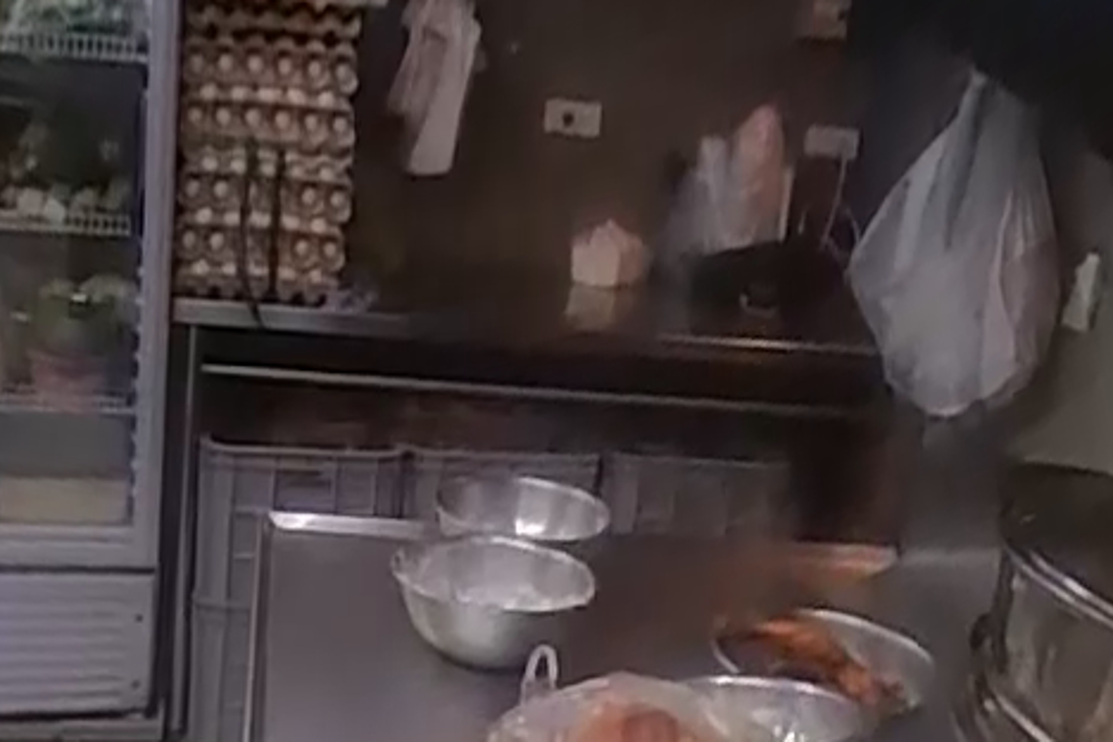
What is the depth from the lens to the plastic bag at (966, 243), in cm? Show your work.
Opposite edges: (972, 71), (972, 405)
True size parallel to the image plane ≈ 31.4 cm
Size in the image = 405 − 71 = 334 px
Focal length ≈ 1410 px
Depth = focal length × true size / size in the image = 1410 × 31.4 / 334 = 132.6 cm
